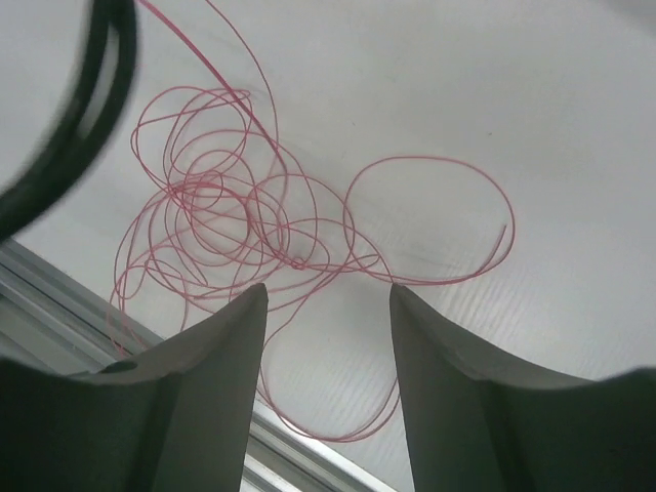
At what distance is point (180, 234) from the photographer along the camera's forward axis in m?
0.331

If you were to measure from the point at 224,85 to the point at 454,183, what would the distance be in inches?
7.92

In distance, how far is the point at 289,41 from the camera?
31.8 centimetres

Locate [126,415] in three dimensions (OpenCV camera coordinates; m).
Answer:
(-0.026, 0.021, 0.050)

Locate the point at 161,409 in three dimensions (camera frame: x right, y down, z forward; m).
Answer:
(-0.025, 0.024, 0.060)

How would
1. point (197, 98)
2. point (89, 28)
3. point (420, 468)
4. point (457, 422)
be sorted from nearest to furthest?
point (457, 422)
point (420, 468)
point (197, 98)
point (89, 28)

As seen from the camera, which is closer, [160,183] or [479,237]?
[479,237]

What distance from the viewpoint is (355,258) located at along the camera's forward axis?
0.987 ft

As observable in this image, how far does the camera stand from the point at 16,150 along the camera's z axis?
14.54 inches

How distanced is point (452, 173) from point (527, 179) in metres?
0.051

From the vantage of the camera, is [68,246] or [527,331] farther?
[68,246]

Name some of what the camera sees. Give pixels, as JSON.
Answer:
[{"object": "black cable", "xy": [73, 101]}]

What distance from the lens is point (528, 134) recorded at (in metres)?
0.279

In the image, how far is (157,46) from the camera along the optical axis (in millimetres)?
342

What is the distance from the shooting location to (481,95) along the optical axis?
11.28 inches

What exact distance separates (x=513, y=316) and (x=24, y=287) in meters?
0.416

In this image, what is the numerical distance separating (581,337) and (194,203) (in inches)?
11.99

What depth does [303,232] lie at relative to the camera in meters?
0.310
